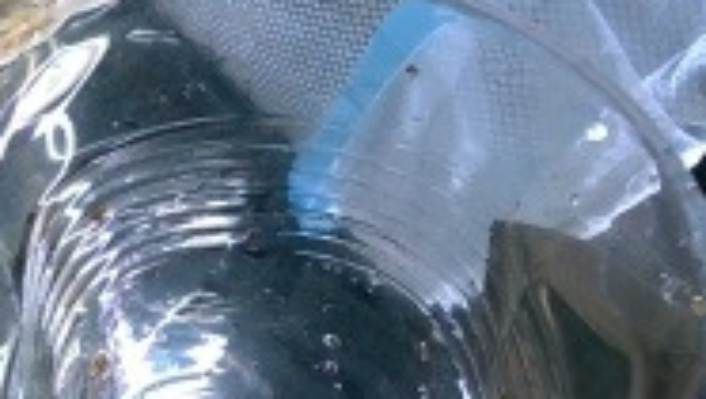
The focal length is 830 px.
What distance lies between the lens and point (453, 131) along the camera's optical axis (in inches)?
4.30

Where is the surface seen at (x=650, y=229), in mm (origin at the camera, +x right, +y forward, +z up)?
(30, 91, -3)

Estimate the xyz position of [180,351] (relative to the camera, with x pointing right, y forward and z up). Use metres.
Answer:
(-0.030, 0.141, -0.026)

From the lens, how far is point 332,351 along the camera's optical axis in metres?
0.142

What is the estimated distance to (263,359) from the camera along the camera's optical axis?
0.478 feet

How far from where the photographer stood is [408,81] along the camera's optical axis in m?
0.108

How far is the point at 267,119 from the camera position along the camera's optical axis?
0.384ft

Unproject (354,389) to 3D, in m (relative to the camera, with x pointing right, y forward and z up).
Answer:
(0.000, 0.143, -0.032)

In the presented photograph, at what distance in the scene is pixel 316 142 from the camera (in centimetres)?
12.2

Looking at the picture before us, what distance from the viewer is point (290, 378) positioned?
0.479 ft

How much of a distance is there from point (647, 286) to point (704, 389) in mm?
14

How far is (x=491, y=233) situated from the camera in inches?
4.44

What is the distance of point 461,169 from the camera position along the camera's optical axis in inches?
4.42
